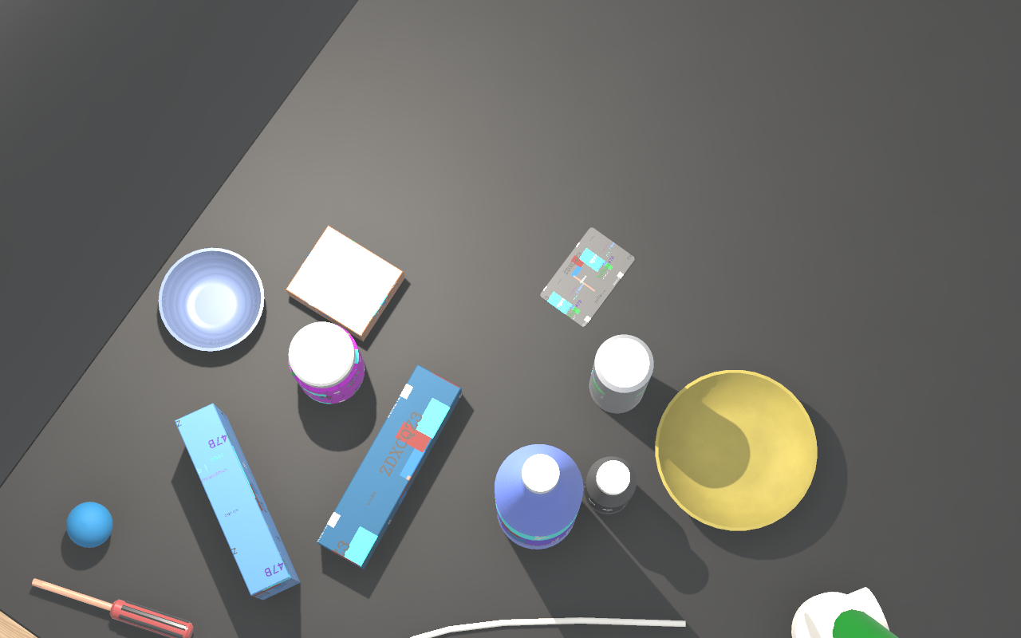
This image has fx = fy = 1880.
Q1. Can the hand, opened 0.019 m, get around the box @ x=237, y=502? (yes/no)
A1. no

Q2. Need the box @ x=237, y=502's length. (Unit: m) Digits only.
A2. 0.2

